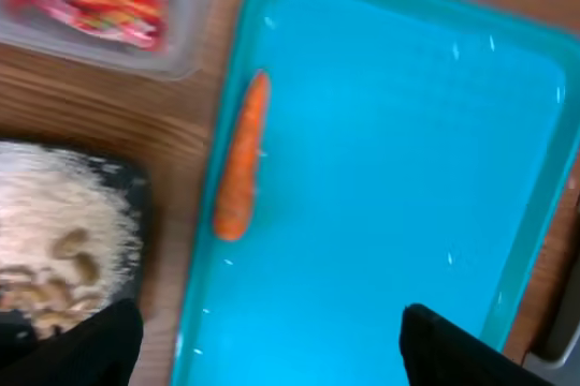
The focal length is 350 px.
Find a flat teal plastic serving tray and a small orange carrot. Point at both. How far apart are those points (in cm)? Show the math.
Flat teal plastic serving tray: pixel (412, 161), depth ~ 29.6 cm
Small orange carrot: pixel (237, 161), depth ~ 26.0 cm
Offset across the image ~ 14.5 cm
Depth offset = 29.6 - 26.0 = 3.6 cm
Straight-line distance = sqrt(offset across the image**2 + depth offset**2) = sqrt(14.5**2 + 3.6**2) = 14.9 cm
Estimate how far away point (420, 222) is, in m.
0.308
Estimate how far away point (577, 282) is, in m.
0.330
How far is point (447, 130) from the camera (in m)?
0.294
